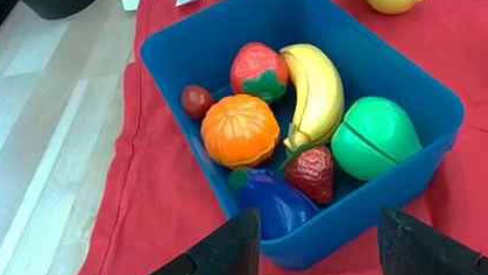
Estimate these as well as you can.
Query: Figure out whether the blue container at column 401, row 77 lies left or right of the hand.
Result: Right.
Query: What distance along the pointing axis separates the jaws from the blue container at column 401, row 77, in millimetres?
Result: 123 mm.
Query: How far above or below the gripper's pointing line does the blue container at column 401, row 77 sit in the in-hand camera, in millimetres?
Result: Up: 27 mm.
